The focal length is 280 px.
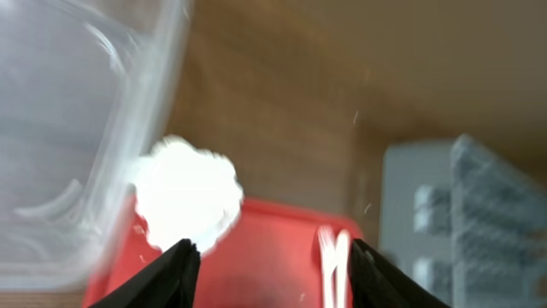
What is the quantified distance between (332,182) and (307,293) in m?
0.14

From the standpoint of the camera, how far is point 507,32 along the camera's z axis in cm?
33.7

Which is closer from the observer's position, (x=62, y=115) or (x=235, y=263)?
(x=62, y=115)

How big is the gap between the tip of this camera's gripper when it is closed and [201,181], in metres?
0.16

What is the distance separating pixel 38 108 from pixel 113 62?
6.3cm

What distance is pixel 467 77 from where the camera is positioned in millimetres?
430

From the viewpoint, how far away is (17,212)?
0.18m

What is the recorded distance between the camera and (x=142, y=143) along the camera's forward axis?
235 millimetres

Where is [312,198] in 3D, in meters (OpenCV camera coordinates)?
(0.047, 0.054, 0.341)

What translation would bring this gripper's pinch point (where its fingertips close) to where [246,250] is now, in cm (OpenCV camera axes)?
(-2.7, 6.2, 18.2)

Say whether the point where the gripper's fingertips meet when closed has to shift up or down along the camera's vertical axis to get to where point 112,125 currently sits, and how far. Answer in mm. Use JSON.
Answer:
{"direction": "up", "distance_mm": 57}

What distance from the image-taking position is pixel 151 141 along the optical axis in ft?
0.79

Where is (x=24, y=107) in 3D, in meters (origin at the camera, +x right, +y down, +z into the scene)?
(-0.172, -0.033, 0.189)

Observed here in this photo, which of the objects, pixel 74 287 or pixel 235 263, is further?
pixel 235 263

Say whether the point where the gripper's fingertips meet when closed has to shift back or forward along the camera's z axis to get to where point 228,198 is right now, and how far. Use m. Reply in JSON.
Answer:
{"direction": "forward", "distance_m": 0.161}

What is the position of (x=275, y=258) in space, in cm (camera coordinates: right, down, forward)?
(0.1, 11.1, 29.6)

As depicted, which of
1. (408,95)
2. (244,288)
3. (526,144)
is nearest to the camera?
(244,288)

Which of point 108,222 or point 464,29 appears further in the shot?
point 464,29

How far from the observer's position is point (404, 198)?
1.288 feet

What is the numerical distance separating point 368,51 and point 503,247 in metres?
0.46

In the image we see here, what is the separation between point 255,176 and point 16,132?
19.4 centimetres

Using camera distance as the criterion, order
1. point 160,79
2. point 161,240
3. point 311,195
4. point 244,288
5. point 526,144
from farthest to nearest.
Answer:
point 526,144
point 311,195
point 244,288
point 160,79
point 161,240

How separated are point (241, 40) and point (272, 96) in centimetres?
7.0

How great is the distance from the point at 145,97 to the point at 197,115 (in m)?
0.05

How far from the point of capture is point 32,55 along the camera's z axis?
0.20 metres

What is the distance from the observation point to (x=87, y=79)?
21.2 centimetres

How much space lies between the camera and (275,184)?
31.2cm
